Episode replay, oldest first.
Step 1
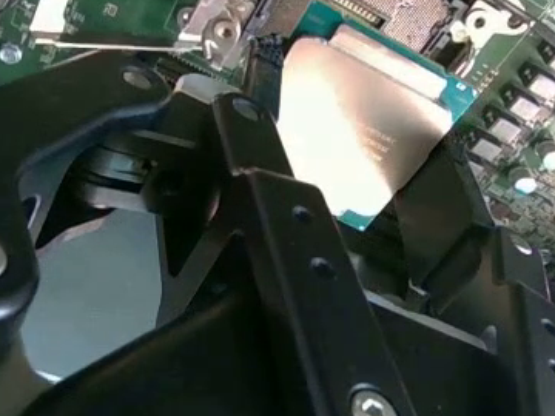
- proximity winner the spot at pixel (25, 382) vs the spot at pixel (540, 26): the spot at pixel (25, 382)
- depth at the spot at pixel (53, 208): 101 mm
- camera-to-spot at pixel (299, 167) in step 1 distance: 154 mm
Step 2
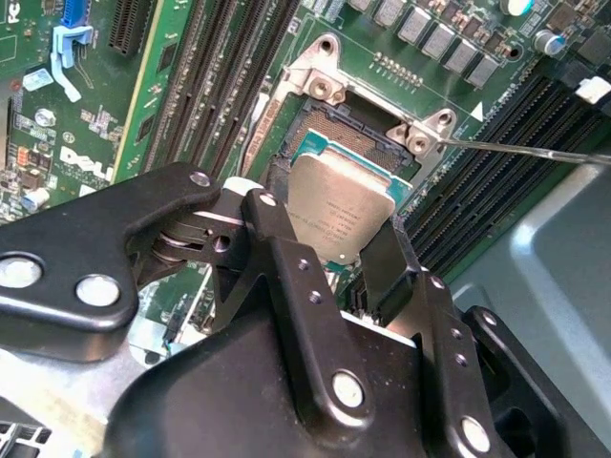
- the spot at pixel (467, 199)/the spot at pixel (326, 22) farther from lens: the spot at pixel (467, 199)
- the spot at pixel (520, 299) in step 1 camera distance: 98 mm
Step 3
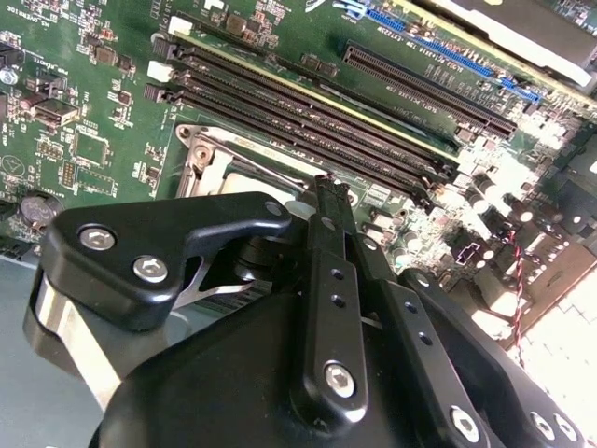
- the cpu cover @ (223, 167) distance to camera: 190 mm
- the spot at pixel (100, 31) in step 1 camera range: 213 mm
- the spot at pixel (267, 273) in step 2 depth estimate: 85 mm
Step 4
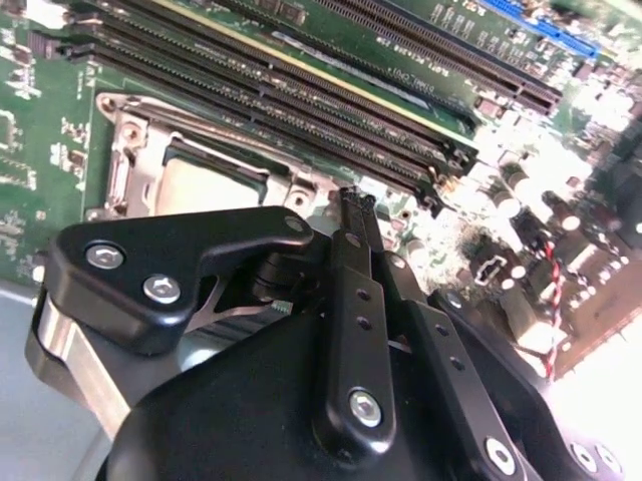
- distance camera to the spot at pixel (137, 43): 134 mm
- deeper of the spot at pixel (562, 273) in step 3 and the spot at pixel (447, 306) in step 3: the spot at pixel (562, 273) in step 3
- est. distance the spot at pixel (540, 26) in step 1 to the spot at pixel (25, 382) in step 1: 189 mm
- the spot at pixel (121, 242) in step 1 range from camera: 216 mm
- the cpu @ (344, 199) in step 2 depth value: 143 mm
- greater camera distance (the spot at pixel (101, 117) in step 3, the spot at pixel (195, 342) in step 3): the spot at pixel (101, 117) in step 3
